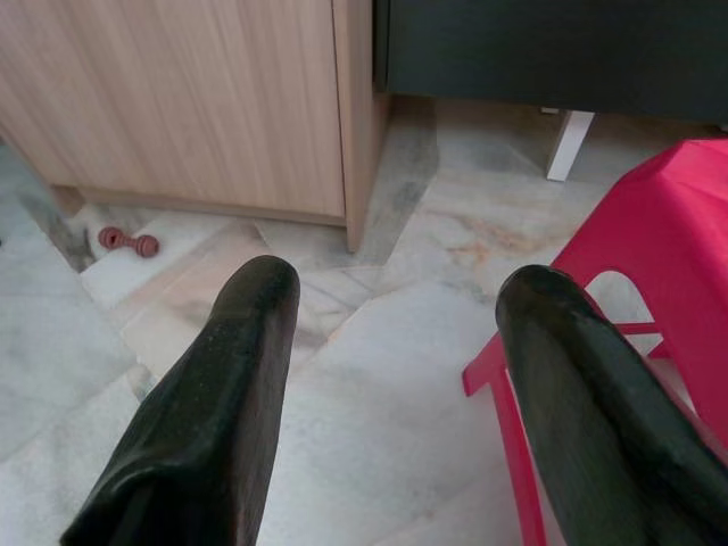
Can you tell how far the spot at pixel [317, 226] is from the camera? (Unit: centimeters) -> About 87.9 centimeters from the camera.
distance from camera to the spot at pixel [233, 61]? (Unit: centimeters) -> 57.1 centimeters from the camera.
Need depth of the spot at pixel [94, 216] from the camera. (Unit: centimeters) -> Looks like 90.4 centimeters.
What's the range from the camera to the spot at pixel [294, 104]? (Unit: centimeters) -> It's roughly 60.7 centimeters from the lens.
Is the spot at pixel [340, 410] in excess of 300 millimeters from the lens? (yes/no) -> Yes.
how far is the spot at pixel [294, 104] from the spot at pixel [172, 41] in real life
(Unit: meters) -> ~0.162 meters
